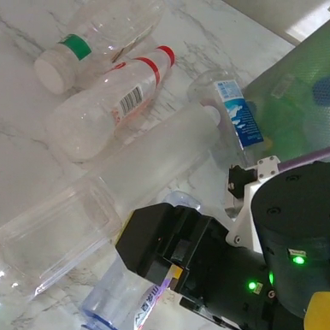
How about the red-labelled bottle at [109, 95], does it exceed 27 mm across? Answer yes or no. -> yes
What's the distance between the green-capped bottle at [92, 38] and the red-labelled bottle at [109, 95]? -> Somewhere around 6.9 cm.
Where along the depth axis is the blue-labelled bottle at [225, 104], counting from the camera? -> Roughly 41.1 cm from the viewpoint.
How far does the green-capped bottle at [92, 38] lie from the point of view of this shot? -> About 33.5 cm.
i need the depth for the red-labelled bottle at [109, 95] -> Approximately 31.6 cm.
